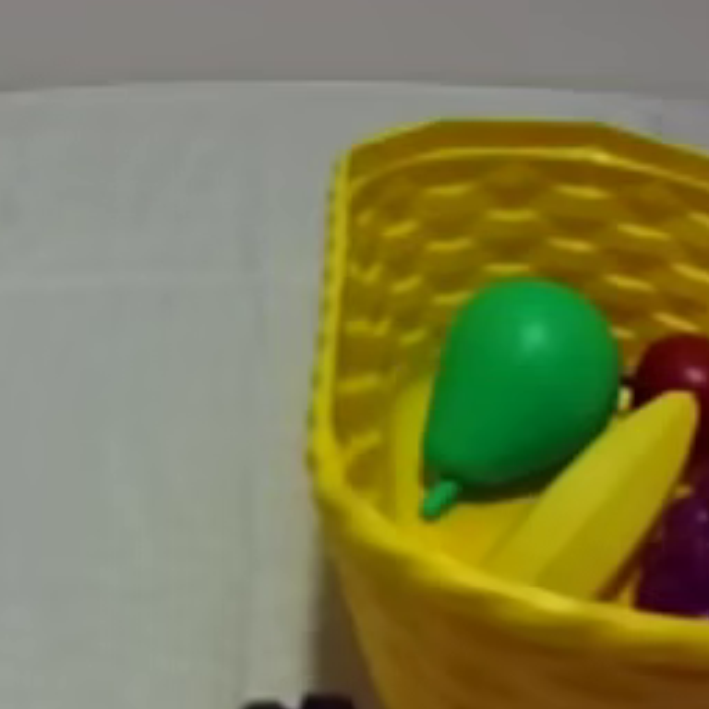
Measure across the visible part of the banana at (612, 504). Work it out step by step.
True size ≈ 3.3 cm
Edge pixels: (570, 463), (644, 534)
Size in pixels = √((644 - 570)² + (534 - 463)²) = 103 px
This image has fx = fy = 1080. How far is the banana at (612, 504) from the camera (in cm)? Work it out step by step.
Depth = focal length × true size / size in pixels = 1080 × 3.3 / 103 = 34.6 cm
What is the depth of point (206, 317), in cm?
44.4
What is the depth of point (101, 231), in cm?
48.9
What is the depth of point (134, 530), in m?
0.360
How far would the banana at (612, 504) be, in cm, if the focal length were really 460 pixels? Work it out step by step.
Depth = focal length × true size / size in pixels = 460 × 3.3 / 103 = 14.7 cm
